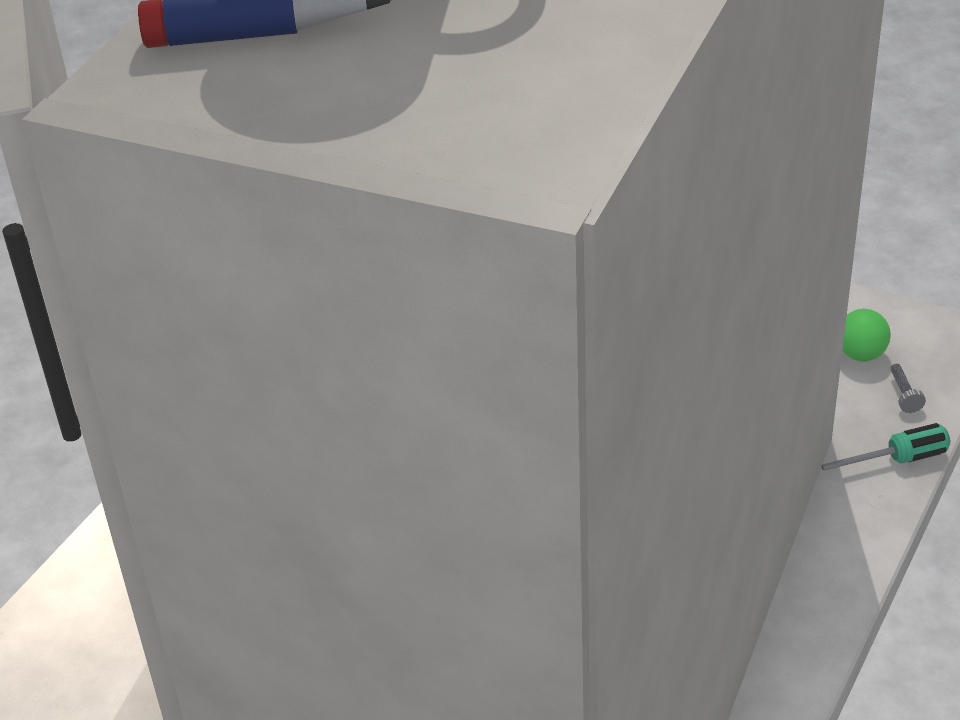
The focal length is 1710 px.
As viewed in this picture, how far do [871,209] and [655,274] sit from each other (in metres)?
2.29

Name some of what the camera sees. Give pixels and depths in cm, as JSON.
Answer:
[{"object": "marker", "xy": [236, 18], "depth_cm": 61.8}, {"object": "screwdriver", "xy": [906, 446], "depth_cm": 120.3}]

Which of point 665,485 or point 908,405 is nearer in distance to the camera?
point 665,485

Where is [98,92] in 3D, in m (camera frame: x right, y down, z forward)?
(-0.136, -0.095, 0.608)

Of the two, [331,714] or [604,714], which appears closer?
[604,714]

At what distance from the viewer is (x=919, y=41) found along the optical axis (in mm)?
3207

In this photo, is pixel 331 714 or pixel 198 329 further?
pixel 331 714

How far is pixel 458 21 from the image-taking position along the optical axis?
632mm

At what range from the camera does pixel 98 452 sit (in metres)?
0.71

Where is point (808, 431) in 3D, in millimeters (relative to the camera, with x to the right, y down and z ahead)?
(214, 47, 1111)

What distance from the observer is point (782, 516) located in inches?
42.71

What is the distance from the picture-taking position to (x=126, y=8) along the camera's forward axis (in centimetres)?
345.0

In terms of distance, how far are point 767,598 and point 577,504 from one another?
1.729ft

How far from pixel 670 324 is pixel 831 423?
0.58 metres

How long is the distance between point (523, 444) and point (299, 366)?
88 millimetres

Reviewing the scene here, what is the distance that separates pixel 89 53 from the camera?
3.33m

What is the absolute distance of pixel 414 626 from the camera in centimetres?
69.8

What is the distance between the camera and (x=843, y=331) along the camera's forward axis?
116.4cm
